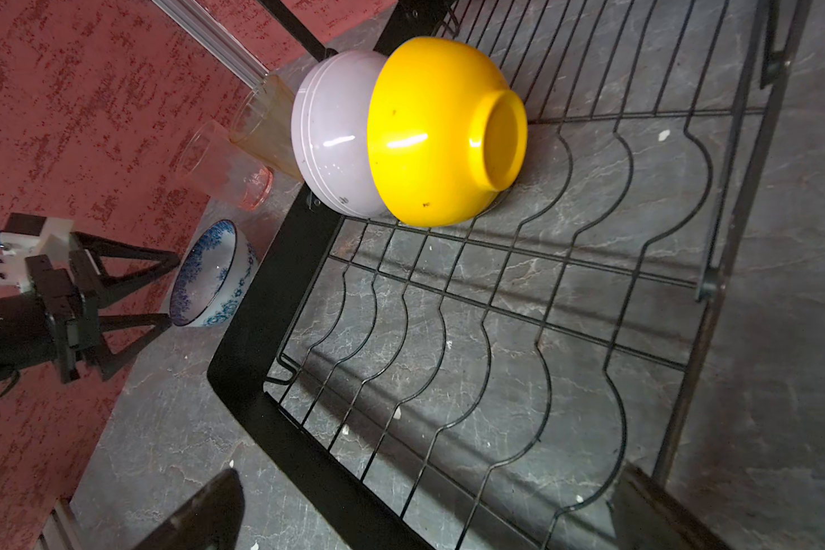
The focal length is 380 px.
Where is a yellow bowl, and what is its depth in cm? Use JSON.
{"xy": [445, 142], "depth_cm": 20.2}
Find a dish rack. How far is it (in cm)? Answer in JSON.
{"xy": [453, 372], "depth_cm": 24.8}
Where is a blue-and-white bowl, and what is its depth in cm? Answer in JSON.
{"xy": [202, 276], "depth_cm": 45.4}
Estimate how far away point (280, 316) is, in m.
0.322
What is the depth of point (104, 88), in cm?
57.4
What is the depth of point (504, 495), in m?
0.205
